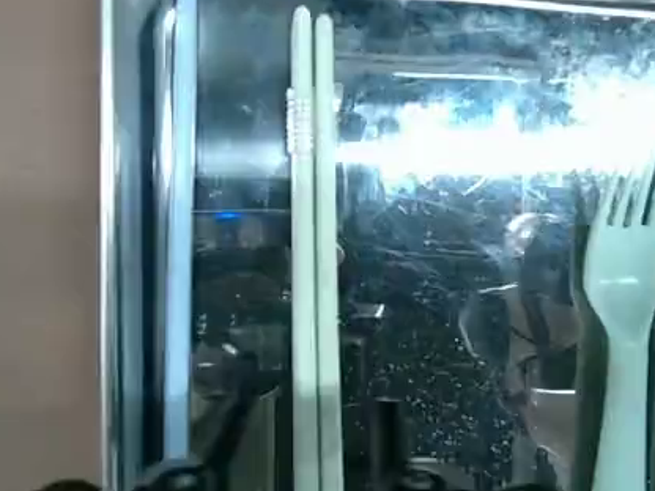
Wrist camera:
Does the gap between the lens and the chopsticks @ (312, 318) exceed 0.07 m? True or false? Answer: true
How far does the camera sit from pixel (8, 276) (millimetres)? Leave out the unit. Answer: 169
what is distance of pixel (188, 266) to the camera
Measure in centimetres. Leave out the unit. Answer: 17.1
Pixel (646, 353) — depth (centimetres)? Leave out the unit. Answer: 18.6
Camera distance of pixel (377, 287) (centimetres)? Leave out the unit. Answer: 17.8
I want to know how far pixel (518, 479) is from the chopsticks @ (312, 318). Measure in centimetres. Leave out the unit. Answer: 8.2
